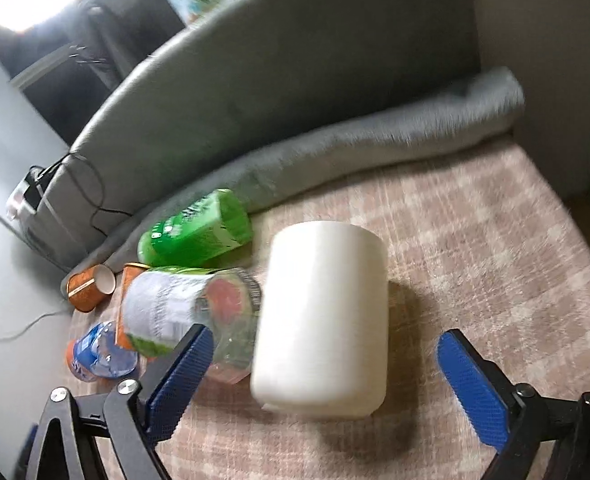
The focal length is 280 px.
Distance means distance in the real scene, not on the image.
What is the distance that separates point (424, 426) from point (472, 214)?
14.8 centimetres

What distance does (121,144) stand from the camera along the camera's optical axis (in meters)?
0.274

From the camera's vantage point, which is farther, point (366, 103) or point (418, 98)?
point (366, 103)

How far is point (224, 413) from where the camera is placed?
0.605 feet

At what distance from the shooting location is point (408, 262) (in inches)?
7.16

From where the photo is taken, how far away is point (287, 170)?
250 millimetres

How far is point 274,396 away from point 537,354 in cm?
14.6

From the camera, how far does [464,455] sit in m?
0.094

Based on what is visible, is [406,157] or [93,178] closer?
[406,157]

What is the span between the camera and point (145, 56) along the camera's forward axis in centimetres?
81.6

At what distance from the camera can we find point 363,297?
12.6cm

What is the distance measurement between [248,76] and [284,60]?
3.6 cm

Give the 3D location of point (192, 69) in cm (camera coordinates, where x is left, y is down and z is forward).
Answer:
(10.1, -16.1, 21.5)

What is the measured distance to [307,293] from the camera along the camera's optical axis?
12.7 centimetres

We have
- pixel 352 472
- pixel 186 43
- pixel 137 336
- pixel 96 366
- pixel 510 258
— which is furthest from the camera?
pixel 96 366

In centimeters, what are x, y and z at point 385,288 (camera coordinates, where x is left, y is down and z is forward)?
(-4.8, 2.6, 14.1)

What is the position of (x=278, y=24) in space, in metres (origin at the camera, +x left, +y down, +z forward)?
(0.019, -0.183, 0.185)

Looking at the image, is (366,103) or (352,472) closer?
(352,472)

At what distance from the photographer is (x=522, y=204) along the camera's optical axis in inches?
6.01

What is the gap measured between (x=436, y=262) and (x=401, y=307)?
39mm

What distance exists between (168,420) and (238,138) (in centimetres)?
26.9

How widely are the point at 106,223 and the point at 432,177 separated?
1.505ft

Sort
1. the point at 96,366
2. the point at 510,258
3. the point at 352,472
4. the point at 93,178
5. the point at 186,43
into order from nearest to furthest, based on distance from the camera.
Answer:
the point at 352,472, the point at 510,258, the point at 186,43, the point at 96,366, the point at 93,178
